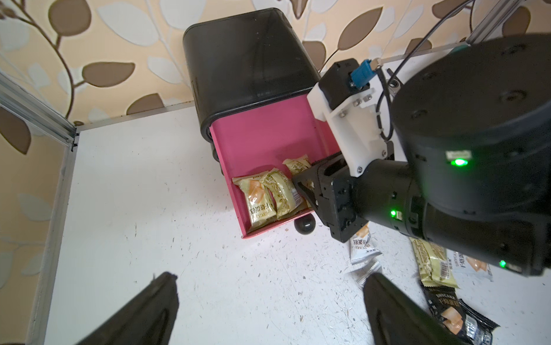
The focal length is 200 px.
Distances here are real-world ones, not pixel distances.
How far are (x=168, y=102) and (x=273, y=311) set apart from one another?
1.666ft

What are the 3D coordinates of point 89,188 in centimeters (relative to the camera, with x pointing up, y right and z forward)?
(-3.1, -39.1, 40.6)

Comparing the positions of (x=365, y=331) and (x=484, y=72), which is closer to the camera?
(x=484, y=72)

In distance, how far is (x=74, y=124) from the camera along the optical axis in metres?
0.485

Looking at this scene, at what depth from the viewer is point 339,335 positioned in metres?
0.311

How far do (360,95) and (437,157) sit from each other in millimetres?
92

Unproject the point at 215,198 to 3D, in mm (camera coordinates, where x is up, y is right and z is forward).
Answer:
(-49, -122, 397)

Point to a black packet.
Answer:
(442, 297)

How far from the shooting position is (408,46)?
22.65 inches

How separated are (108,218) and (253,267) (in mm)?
302

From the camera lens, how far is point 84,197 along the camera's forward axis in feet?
1.311

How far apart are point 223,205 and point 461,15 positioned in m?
0.784

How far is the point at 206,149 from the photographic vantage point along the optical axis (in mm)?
443

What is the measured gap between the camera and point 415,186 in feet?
0.477

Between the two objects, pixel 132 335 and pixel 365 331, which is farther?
pixel 365 331

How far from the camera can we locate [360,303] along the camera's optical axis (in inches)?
12.92

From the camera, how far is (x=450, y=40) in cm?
60.0

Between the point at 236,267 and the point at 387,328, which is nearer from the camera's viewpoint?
the point at 387,328
